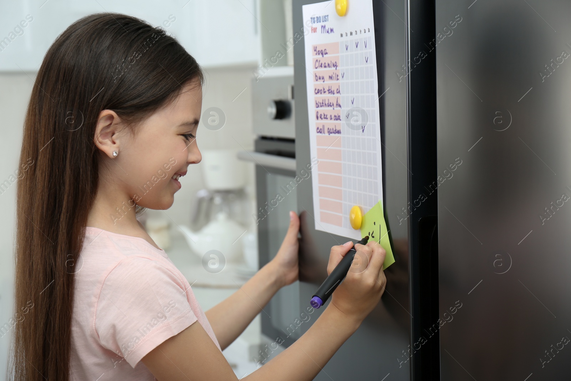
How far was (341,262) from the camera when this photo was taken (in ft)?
2.07

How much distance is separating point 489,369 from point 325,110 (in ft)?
1.31

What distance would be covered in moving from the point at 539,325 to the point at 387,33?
368mm

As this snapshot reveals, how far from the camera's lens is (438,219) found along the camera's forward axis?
1.86 feet

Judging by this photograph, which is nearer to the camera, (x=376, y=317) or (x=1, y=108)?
(x=376, y=317)

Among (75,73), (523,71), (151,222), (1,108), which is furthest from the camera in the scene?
(151,222)

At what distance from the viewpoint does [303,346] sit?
63cm

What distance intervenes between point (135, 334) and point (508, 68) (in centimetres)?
49

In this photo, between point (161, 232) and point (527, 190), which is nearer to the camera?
point (527, 190)

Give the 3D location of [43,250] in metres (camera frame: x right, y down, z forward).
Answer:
(-0.31, 0.08, 0.63)

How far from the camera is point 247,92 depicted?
76.0 inches

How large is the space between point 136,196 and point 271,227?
608 mm

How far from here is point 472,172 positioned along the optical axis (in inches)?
20.9

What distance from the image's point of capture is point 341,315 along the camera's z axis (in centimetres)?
64

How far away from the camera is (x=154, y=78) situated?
605mm

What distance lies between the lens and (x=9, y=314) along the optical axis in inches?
56.4

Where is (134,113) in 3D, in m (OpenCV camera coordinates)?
(-0.19, -0.09, 0.60)

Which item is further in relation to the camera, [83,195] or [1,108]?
[1,108]

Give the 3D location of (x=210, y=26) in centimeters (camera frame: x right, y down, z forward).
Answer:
(-24, -52, 155)

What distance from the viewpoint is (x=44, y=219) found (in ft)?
2.07

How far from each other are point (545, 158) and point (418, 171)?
0.15m

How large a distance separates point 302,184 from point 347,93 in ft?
0.63

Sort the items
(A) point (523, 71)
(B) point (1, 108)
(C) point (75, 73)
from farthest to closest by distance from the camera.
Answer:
(B) point (1, 108)
(C) point (75, 73)
(A) point (523, 71)
